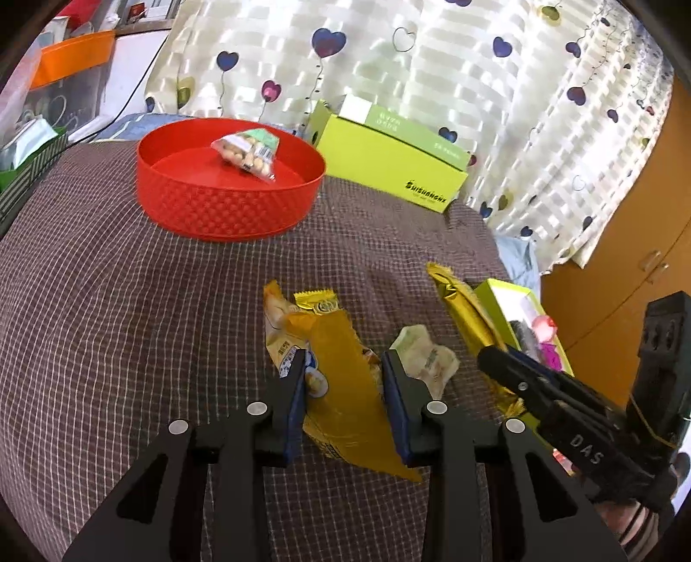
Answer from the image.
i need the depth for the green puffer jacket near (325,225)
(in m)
green puffer jacket not visible
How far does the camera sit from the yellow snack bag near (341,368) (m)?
0.107 m
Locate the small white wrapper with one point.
(428,355)
